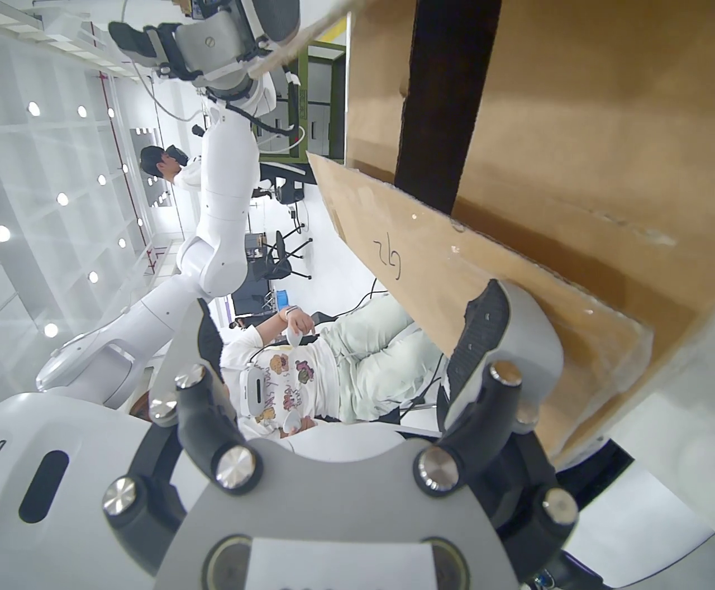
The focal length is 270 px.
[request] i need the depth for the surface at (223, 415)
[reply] 71 mm
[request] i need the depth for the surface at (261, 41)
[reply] 217 mm
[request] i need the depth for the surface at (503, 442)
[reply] 61 mm
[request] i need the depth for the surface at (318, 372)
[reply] 994 mm
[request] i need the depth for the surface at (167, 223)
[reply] 6215 mm
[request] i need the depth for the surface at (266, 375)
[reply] 949 mm
